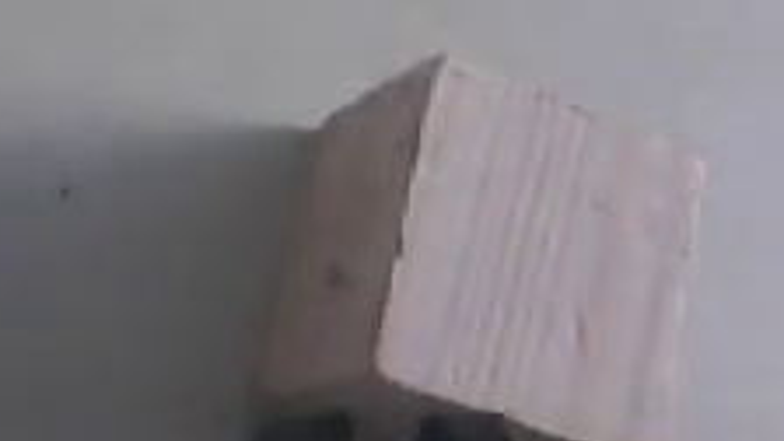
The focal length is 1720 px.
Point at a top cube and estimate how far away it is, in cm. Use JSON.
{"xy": [488, 257], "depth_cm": 25.3}
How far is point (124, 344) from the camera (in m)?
0.277
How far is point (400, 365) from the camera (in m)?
0.242
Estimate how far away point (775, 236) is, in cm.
33.9
